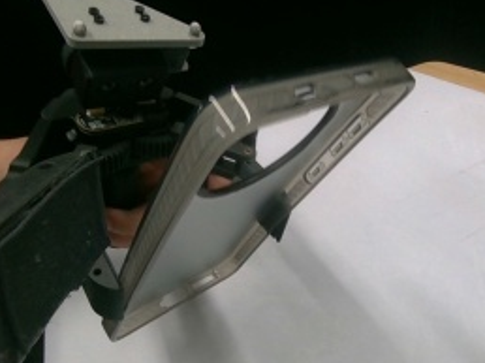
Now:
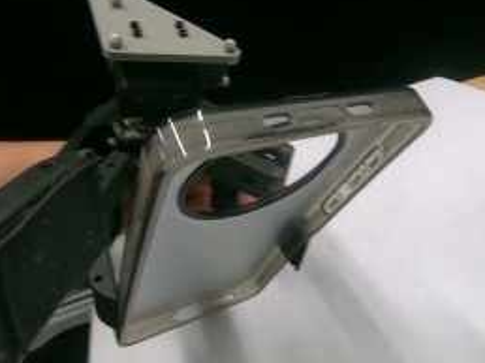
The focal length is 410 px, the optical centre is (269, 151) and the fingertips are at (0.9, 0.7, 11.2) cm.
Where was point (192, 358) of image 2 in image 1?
[172, 349]
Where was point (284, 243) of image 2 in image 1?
[264, 218]
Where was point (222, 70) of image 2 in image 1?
[185, 55]
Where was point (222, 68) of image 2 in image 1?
[185, 53]
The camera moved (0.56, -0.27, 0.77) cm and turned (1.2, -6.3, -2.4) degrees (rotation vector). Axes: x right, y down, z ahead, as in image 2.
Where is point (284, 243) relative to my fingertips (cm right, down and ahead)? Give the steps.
In image 1: (264, 218)
Lens distortion: too large to triangulate
Depth by eye ≈ 19.5 cm
Right of the camera = (x - centre x) · depth / focal length = (284 - 269) · 19.5 / 410 = 0.7 cm
Down from the camera = (y - centre y) · depth / focal length = (243 - 151) · 19.5 / 410 = 4.4 cm
From the fingertips = (right, down, depth) - fingertips = (0.7, 4.4, 19.5) - (0.9, 0.7, 11.2) = (-0.2, 3.7, 8.3) cm
Would the fingertips close on that exact spot? no
